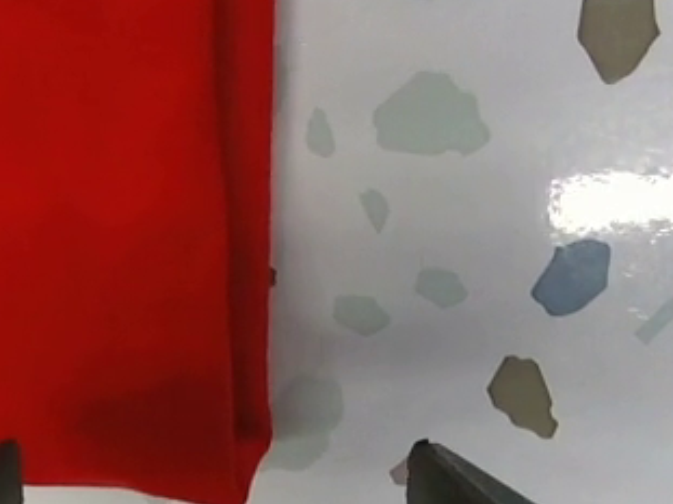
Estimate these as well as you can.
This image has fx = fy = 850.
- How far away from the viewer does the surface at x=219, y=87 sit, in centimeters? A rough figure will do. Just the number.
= 15
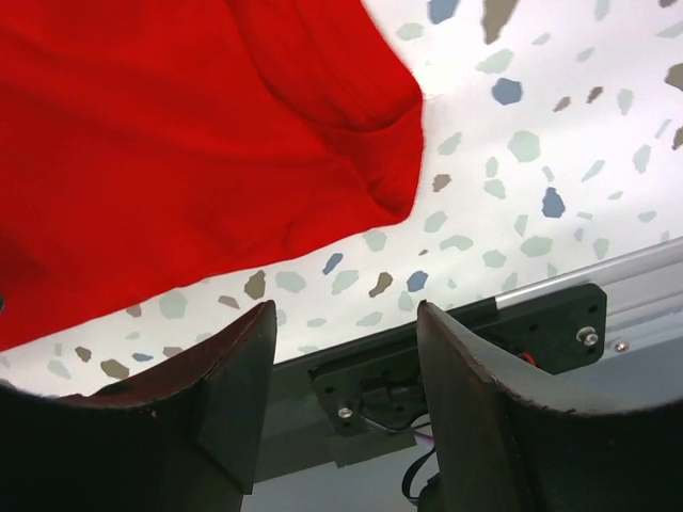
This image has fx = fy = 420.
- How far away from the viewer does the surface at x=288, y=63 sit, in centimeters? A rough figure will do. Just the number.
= 18
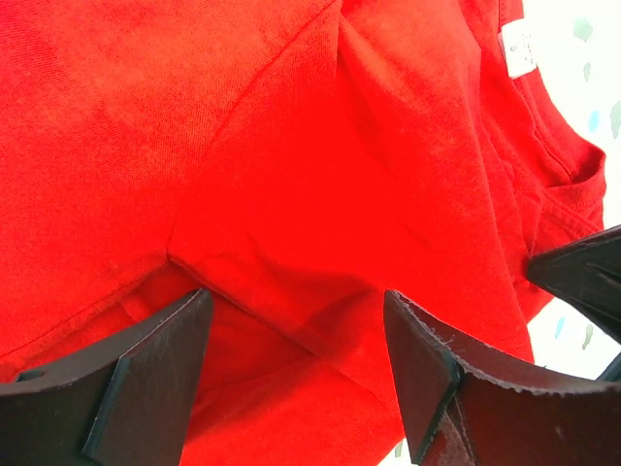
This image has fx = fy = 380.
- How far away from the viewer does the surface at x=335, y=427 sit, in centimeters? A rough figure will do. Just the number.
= 18
